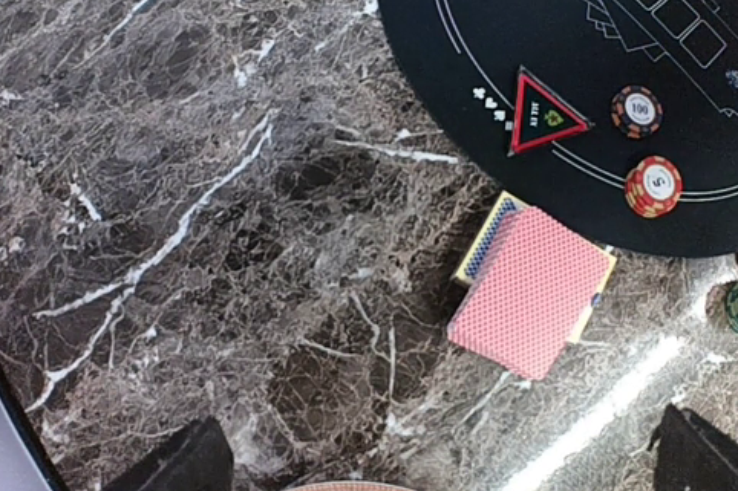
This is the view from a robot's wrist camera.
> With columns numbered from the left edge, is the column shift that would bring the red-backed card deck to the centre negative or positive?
Negative
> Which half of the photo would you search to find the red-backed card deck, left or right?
Right
